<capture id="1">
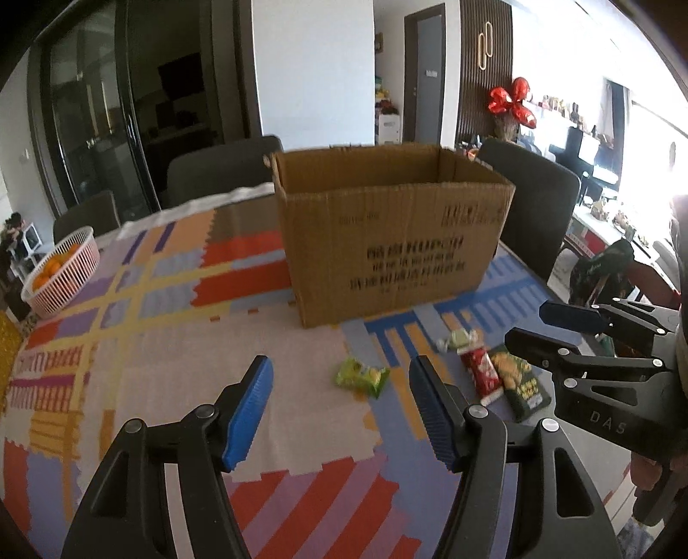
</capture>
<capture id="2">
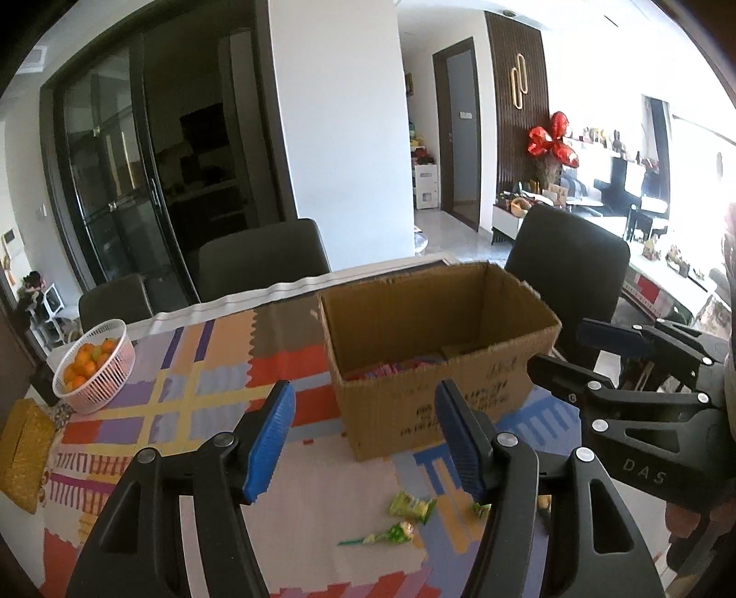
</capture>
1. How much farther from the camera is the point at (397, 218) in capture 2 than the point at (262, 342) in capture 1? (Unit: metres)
1.171 metres
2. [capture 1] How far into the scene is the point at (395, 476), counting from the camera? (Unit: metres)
0.172 metres
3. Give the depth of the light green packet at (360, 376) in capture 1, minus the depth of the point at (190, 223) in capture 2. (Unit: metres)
-2.296 metres
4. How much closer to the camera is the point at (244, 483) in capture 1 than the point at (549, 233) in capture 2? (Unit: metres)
0.506 metres
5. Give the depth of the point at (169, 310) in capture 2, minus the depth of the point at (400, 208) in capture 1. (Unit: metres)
1.362 metres
